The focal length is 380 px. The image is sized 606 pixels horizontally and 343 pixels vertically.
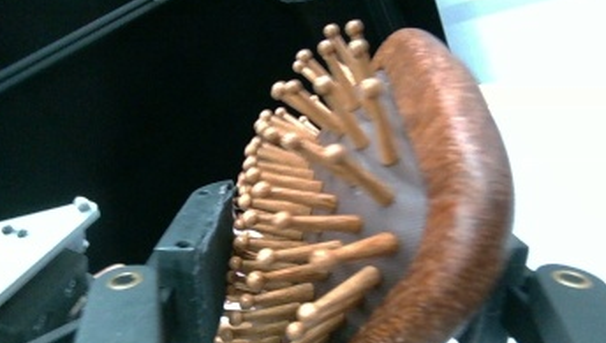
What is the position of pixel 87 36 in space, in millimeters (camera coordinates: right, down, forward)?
(-598, -376, 1051)

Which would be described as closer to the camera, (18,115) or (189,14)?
(18,115)

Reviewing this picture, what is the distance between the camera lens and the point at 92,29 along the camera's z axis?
105.4 centimetres

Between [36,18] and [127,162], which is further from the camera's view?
[127,162]

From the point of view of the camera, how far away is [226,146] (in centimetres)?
136.9

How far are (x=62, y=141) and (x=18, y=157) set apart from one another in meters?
0.118

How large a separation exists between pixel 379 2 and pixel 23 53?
3.666ft

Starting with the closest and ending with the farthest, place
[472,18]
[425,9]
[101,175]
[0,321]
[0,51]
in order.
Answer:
1. [0,321]
2. [0,51]
3. [101,175]
4. [425,9]
5. [472,18]

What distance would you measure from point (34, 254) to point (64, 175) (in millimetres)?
1117

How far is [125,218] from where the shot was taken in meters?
1.216

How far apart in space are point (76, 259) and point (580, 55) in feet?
5.137

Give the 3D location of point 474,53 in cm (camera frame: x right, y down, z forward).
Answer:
(68.7, -47.1, 156.5)

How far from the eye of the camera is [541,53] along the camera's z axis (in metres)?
1.375

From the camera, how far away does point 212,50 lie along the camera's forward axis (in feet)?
4.202

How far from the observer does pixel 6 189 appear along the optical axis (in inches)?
40.98

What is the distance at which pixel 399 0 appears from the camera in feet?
4.567

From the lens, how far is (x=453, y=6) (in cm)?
151.9

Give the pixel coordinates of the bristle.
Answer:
(333, 201)
